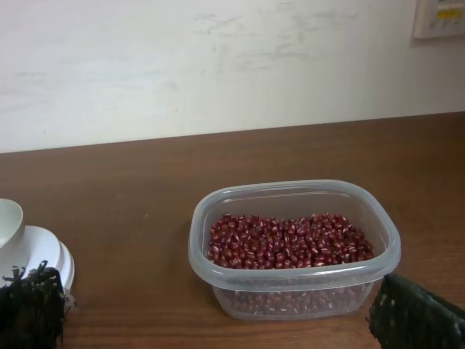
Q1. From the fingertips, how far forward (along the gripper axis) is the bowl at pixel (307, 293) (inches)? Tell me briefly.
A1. The bowl at pixel (307, 293) is 4.2 inches ahead.

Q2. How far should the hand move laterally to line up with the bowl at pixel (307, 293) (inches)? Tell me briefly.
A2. Best guess: 2.4 inches to the right.

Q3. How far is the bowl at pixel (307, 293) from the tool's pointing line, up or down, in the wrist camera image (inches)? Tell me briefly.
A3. I'd say 4.3 inches down.

